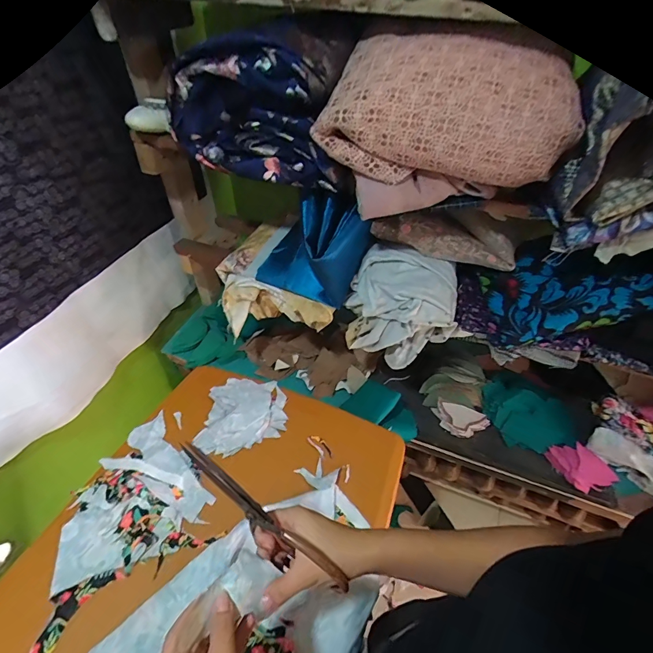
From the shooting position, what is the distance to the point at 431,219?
2.112 feet

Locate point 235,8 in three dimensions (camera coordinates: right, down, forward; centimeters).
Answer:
(-12.9, -45.1, 53.6)

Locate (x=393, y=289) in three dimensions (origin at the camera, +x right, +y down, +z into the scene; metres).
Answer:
(0.115, -0.064, 0.647)

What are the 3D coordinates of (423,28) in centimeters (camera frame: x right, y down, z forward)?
(14.1, -43.3, 54.7)

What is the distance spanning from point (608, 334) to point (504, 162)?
0.340 meters

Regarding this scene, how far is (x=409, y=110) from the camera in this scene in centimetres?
46.5

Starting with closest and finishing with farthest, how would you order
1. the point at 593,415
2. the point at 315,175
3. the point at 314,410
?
the point at 315,175
the point at 314,410
the point at 593,415

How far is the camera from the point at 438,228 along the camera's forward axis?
2.150 feet

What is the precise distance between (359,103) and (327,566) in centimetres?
50.8

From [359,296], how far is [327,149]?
0.258m

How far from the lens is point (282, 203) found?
0.893m

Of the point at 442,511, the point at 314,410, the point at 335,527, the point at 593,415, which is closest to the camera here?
the point at 335,527

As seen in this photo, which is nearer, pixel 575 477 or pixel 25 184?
pixel 25 184

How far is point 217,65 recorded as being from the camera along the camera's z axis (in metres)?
0.523

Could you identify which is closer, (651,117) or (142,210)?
(651,117)

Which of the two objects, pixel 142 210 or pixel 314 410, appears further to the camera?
pixel 142 210

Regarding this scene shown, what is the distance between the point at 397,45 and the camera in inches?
19.18

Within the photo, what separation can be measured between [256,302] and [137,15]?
548mm

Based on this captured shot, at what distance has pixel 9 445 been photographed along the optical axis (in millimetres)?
743

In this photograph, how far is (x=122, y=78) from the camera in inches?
28.57

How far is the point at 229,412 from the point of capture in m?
0.729

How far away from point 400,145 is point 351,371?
0.535 metres

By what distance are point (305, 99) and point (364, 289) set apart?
1.014 feet
